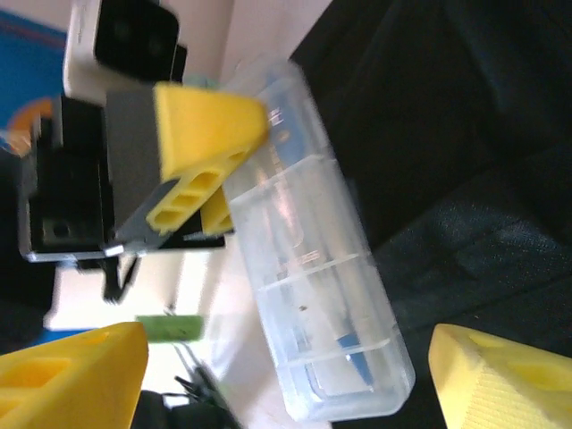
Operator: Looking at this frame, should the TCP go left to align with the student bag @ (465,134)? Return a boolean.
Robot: false
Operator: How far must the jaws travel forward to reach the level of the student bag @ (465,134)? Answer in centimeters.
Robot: roughly 11.2 centimeters
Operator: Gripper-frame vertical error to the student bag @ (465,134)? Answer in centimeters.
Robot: up 2.8 centimeters
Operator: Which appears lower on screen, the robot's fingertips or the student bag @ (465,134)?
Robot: the robot's fingertips
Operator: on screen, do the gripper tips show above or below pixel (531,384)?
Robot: above
